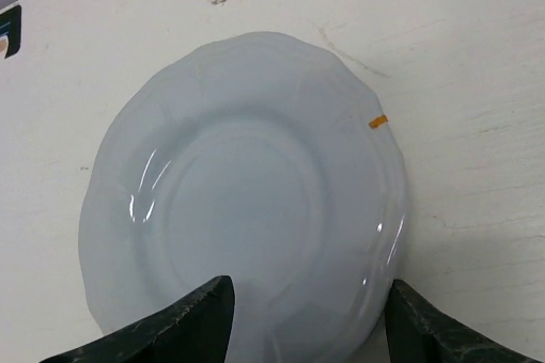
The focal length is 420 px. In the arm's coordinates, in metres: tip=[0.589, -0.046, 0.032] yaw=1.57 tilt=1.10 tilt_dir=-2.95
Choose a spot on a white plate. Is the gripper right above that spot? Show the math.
White plate: at (246, 168)
Going straight down, the gripper lands at: (315, 289)
Offset right in the image ≈ -0.030 m
Offset up in the image ≈ 0.051 m
Image right, in the arm's axes = (cos(yaw), sin(yaw)) = (cos(1.57), sin(1.57)) = (0.001, 1.000)
Image up, in the arm's axes = (-sin(yaw), cos(yaw)) = (-1.000, 0.001)
Move = offset right * image right + offset up * image up = -0.030 * (0.001, 1.000) + 0.051 * (-1.000, 0.001) = (-0.051, -0.030) m
Goal = tip + move = (0.589, -0.046) + (-0.051, -0.030) = (0.538, -0.076) m
Distance to move = sqrt((-0.051)^2 + (-0.030)^2) = 0.059 m
Lined up (within 0.02 m)? 0.059 >= 0.02, so no
